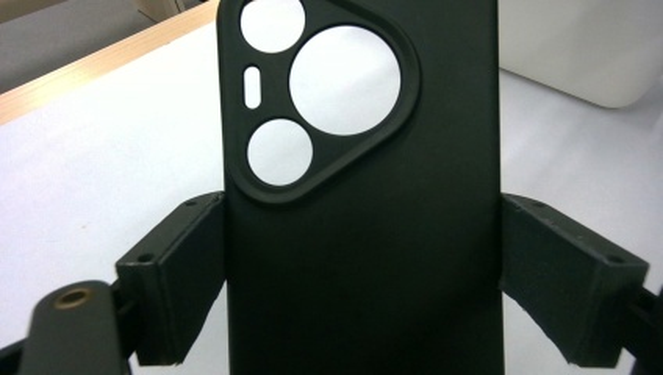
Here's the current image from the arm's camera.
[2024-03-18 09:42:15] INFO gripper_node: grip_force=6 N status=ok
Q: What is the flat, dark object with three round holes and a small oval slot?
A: It is a phone case with cutouts for the cameras.
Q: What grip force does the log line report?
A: The log line reports a grip force of 6 N.
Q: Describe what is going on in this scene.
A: A gripper with two dark fingers is holding a black phone case over a white surface. A strip of light wood runs along the upper left, with something grey beyond it. Part of a pale object with a rounded corner shows at the upper right.
Q: How long would a straight line from the spot located at <580, 47> to the phone case located at <360, 258> be?
A: 266 millimetres.
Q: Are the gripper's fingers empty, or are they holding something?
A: They are holding something, with one finger on each side of it.
